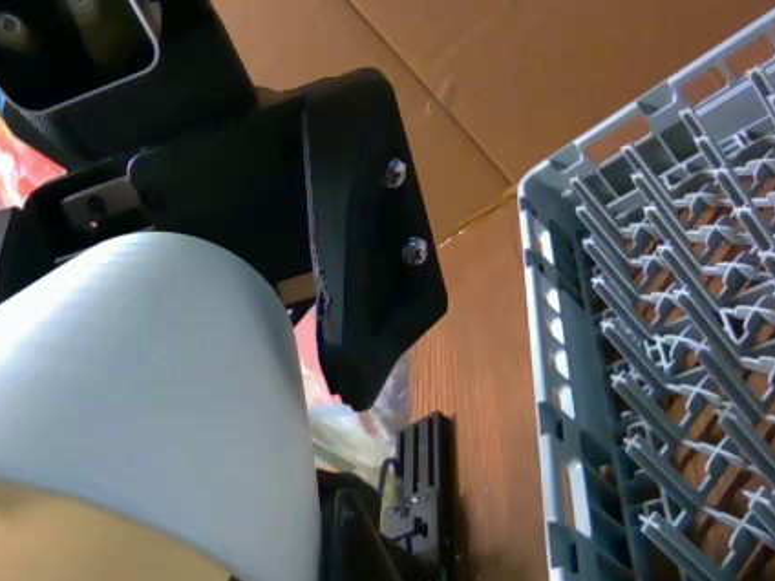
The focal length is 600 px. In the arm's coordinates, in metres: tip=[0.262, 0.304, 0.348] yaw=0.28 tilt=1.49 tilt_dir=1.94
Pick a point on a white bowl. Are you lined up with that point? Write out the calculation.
White bowl: at (77, 421)
Where the gripper would land if lowered straight down: (305, 543)
Error right in the image ≈ 0.010 m (measured parallel to the ground, though from here the point appears left of the landing spot)
Error up in the image ≈ -0.013 m (measured parallel to the ground, though from here the point appears above the landing spot)
Image right, in the arm's axes = (cos(yaw), sin(yaw)) = (cos(0.28), sin(0.28)) = (0.961, 0.276)
Image up, in the arm's axes = (-sin(yaw), cos(yaw)) = (-0.276, 0.961)
Move = error right × image right + error up × image up = 0.010 × (0.961, 0.276) + (-0.013) × (-0.276, 0.961) = (0.013, -0.010) m
Goal = tip + move = (0.262, 0.304) + (0.013, -0.010) = (0.275, 0.294) m
Length of the move = √(0.013² + (-0.010)²) = 0.016 m
Lined up (within 0.02 m)? 0.016 < 0.02, so yes
